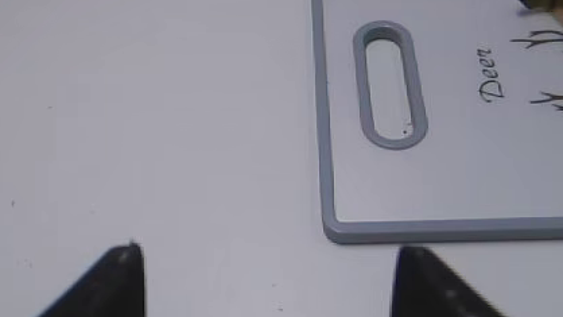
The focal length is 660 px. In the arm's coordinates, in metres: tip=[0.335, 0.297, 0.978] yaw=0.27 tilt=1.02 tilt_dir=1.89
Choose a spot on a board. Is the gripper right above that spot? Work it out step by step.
Board: at (524, 139)
Going straight down, the gripper lands: below the image
Error right in the image ≈ 0.140 m
Error up in the image ≈ 0.184 m
Image right, in the arm's axes = (cos(yaw), sin(yaw)) = (cos(0.27), sin(0.27)) = (0.964, 0.267)
Image up, in the arm's axes = (-sin(yaw), cos(yaw)) = (-0.267, 0.964)
Move = error right × image right + error up × image up = 0.140 × (0.964, 0.267) + 0.184 × (-0.267, 0.964) = (0.086, 0.215) m
New position = tip + move = (0.335, 0.297) + (0.086, 0.215) = (0.421, 0.512) m
Length of the move = √(0.086² + 0.215²) = 0.232 m
Lined up (within 0.02 m)? 0.232 ≥ 0.02, so no
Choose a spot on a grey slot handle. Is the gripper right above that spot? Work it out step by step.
Grey slot handle: at (372, 31)
Going straight down, the gripper lands: below the image
Error right in the image ≈ 0.062 m
Error up in the image ≈ 0.286 m
Image right, in the arm's axes = (cos(yaw), sin(yaw)) = (cos(0.27), sin(0.27)) = (0.964, 0.267)
Image up, in the arm's axes = (-sin(yaw), cos(yaw)) = (-0.267, 0.964)
Move = error right × image right + error up × image up = 0.062 × (0.964, 0.267) + 0.286 × (-0.267, 0.964) = (-0.017, 0.292) m
New position = tip + move = (0.335, 0.297) + (-0.017, 0.292) = (0.318, 0.589) m
Length of the move = √((-0.017)² + 0.292²) = 0.292 m
Lined up (within 0.02 m)? 0.292 ≥ 0.02, so no
